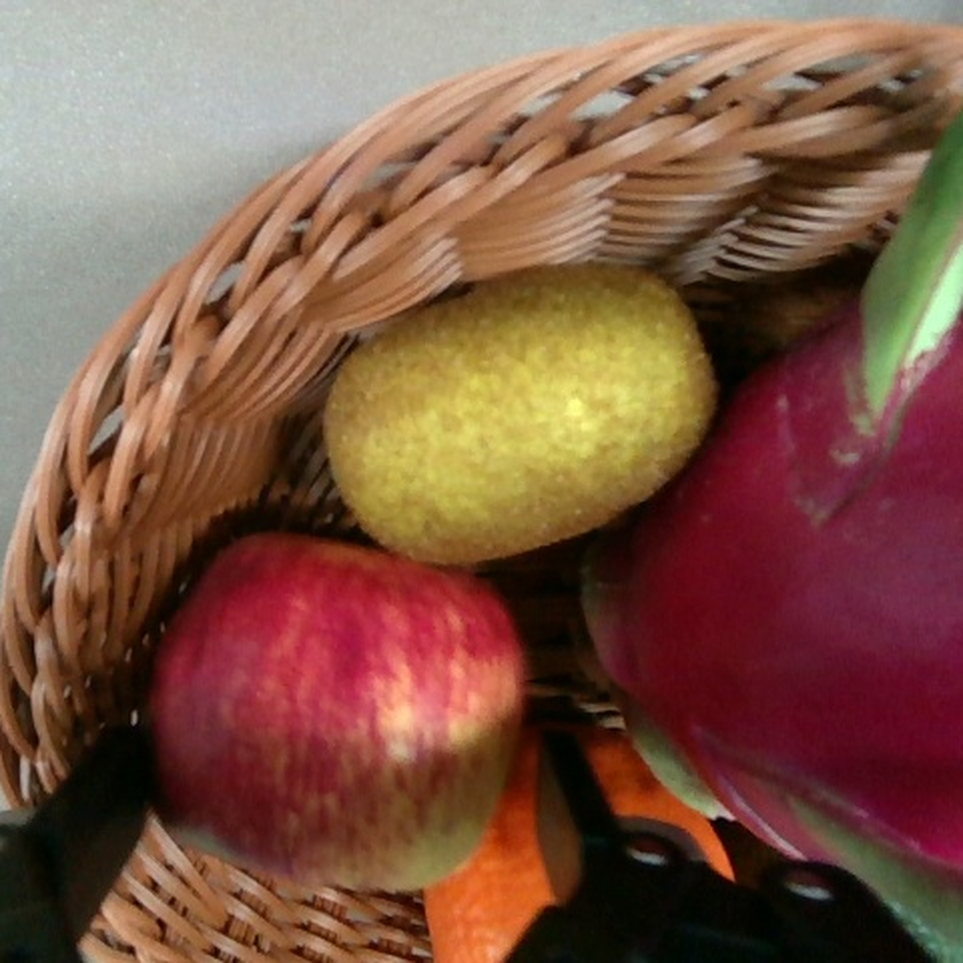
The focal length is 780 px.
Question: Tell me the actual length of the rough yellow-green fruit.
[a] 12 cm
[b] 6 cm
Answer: b

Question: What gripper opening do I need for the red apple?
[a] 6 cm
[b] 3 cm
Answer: a

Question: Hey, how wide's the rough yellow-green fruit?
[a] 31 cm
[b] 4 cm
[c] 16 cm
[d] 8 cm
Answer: b

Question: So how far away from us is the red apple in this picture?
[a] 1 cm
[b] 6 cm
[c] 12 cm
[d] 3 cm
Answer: c

